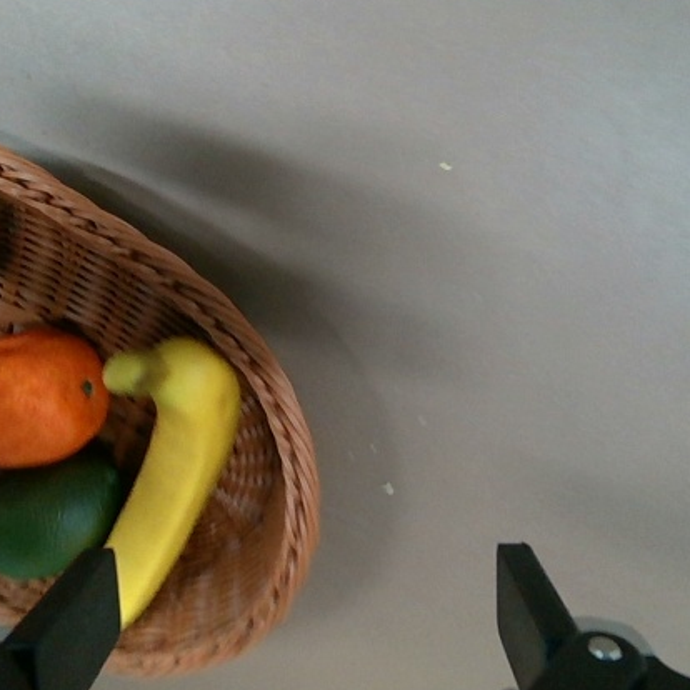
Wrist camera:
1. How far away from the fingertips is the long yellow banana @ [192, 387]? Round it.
Something like 0.13 m.
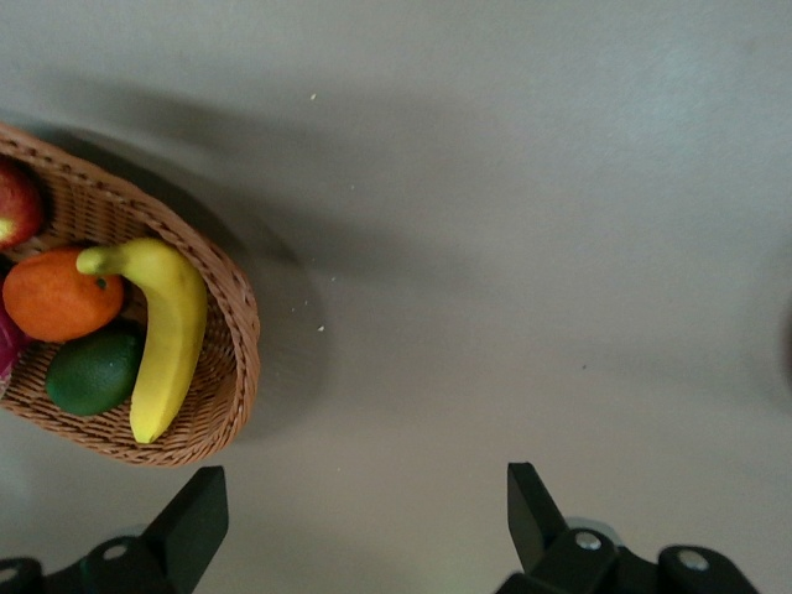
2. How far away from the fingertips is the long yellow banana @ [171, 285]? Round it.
Something like 0.23 m.
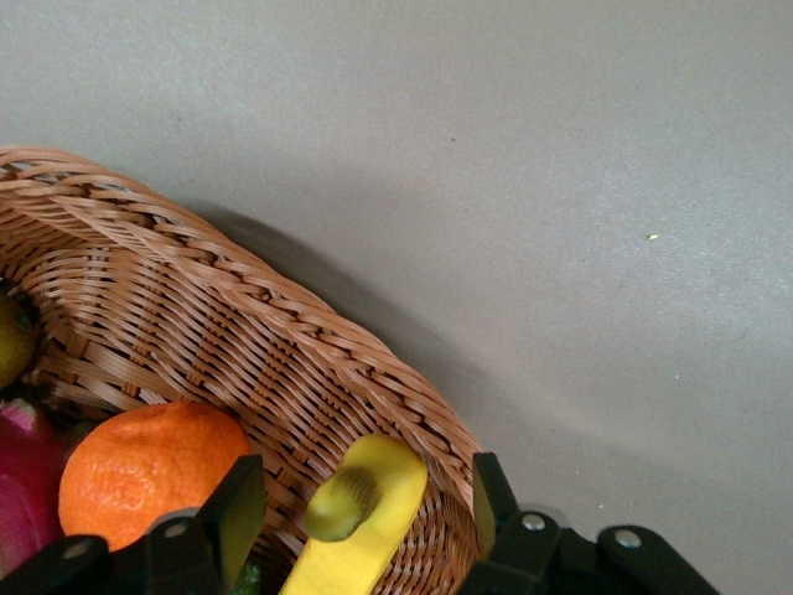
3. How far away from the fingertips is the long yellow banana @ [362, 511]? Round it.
Something like 0.03 m.
